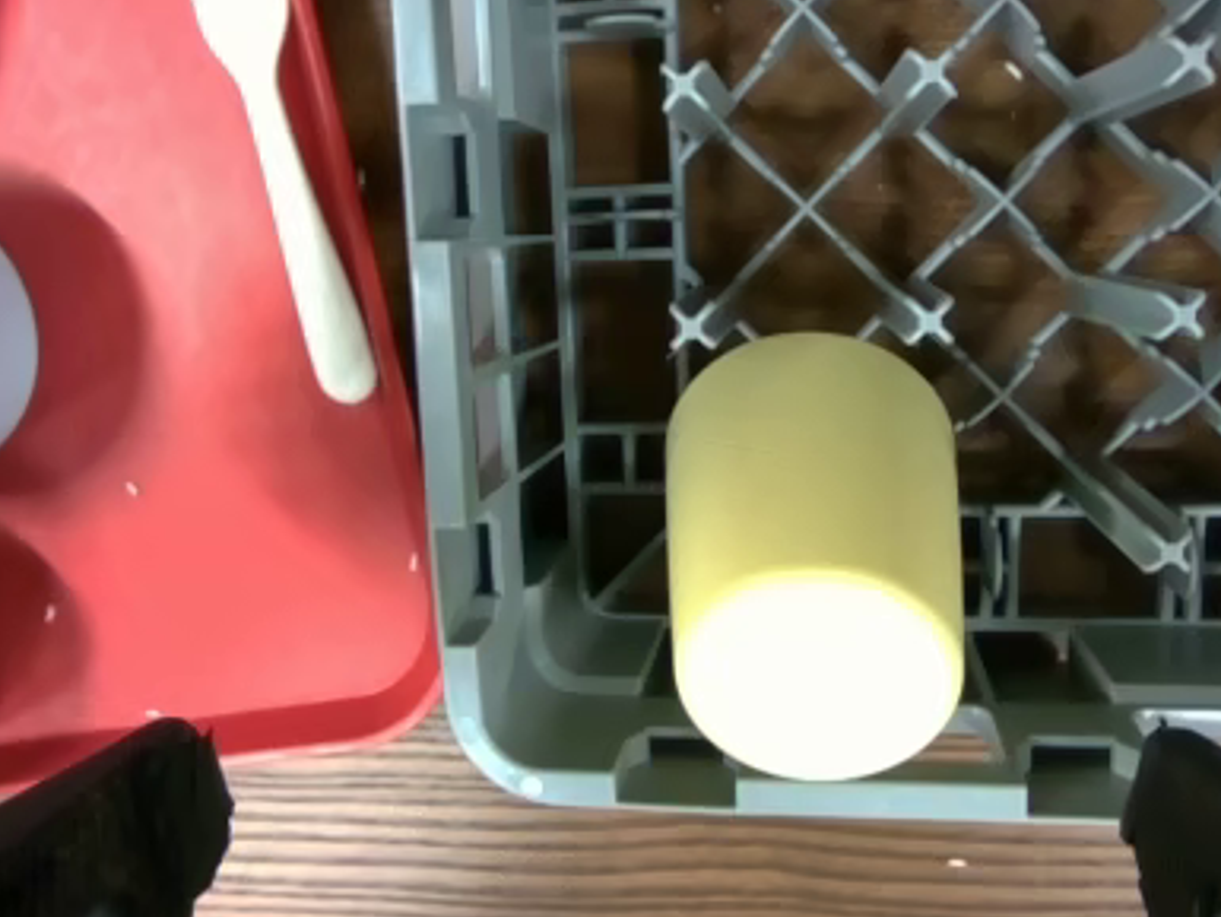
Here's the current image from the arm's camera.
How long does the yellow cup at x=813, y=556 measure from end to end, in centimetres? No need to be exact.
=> 9 centimetres
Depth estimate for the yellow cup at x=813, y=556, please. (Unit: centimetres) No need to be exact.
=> 19 centimetres
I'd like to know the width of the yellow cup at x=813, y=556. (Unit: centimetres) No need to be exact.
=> 6 centimetres
